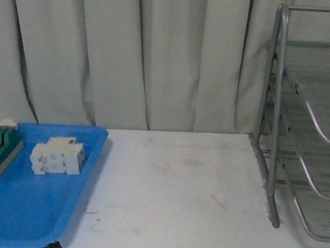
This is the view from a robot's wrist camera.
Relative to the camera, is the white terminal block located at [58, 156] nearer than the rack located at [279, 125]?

No.

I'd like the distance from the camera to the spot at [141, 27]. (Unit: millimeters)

About 672 mm.

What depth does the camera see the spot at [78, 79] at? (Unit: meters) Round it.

About 0.71 m.

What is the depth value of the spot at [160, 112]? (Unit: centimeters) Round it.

About 74 cm.

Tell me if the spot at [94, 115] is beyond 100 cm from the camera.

No.

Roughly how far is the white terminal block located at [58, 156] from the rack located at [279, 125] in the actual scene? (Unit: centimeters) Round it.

About 34 cm.

